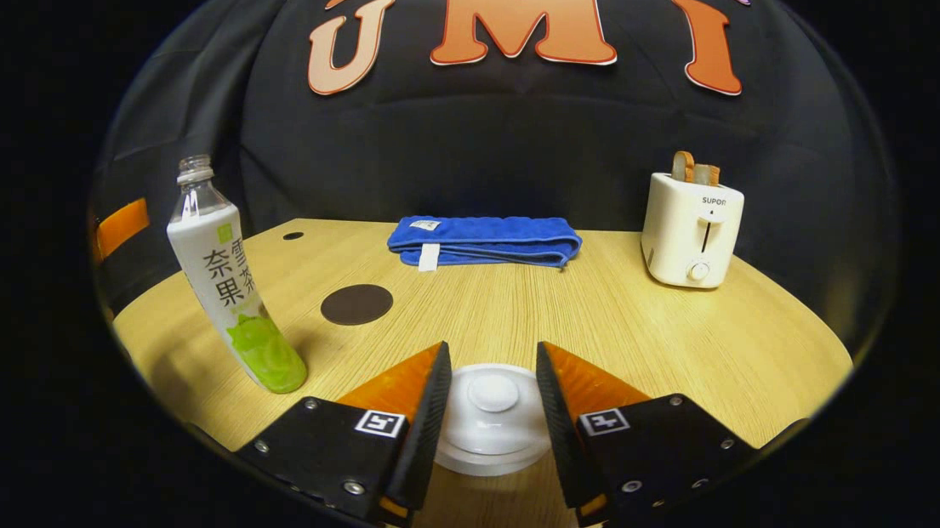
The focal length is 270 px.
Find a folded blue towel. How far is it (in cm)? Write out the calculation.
Position in the image: (483, 241)
Opposite edges: (388, 243), (580, 244)
Size in pixels = √((580 − 388)² + (244 − 243)²) = 192 px
Physical size ≈ 34.6 cm
Distance = focal length × physical size ÷ size in pixels = 270 × 34.6 ÷ 192 = 48.7 cm
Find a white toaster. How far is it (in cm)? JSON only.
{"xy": [692, 230], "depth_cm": 28.8}
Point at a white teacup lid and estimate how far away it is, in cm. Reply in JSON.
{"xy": [487, 426], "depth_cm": 9.5}
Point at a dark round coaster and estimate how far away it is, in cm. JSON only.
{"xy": [356, 303], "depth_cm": 30.5}
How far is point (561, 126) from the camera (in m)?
0.486
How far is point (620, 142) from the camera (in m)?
0.473
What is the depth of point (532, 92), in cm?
46.6
